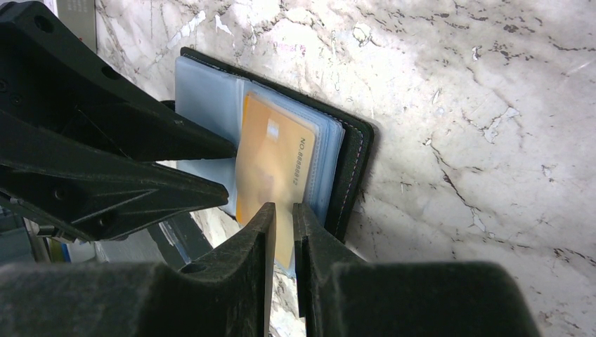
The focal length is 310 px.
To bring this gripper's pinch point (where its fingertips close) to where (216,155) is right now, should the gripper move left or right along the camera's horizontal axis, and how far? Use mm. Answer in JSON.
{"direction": "left", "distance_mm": 46}

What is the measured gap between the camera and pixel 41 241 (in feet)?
5.89

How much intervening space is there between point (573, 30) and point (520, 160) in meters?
0.04

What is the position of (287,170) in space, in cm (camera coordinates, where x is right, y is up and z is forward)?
(-0.7, 0.0, 15.2)

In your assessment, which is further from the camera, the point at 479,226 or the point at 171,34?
the point at 171,34

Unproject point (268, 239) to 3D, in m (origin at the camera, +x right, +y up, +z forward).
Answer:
(-0.011, -0.024, 0.106)

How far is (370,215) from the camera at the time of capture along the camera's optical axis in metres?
0.14

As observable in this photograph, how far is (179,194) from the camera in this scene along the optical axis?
162 millimetres

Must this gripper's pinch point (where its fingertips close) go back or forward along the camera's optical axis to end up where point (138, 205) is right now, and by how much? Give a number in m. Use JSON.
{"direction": "forward", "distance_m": 0.021}

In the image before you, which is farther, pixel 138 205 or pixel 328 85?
pixel 138 205

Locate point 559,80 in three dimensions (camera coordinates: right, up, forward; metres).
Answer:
(0.069, 0.024, 0.080)

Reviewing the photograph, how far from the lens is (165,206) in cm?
17.1

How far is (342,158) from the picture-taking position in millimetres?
132

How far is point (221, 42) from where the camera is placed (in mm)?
181

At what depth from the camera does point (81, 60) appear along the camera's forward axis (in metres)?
0.15

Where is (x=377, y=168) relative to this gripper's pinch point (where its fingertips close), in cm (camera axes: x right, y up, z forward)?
(3.9, 1.9, -2.2)

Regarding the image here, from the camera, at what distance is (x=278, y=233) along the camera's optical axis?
17.2cm

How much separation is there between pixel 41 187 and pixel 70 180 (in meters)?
0.01

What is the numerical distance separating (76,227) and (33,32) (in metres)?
0.10

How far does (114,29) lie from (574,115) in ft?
1.19

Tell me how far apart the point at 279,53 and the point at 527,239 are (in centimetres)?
12.7

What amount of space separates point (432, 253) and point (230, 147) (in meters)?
0.12

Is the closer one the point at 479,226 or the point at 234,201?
the point at 479,226

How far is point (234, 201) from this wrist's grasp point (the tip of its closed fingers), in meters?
0.07

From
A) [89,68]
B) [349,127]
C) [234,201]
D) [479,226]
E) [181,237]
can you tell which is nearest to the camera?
[479,226]

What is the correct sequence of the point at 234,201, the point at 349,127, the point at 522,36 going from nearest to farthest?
the point at 522,36 < the point at 349,127 < the point at 234,201

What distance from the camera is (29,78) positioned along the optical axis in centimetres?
14.5
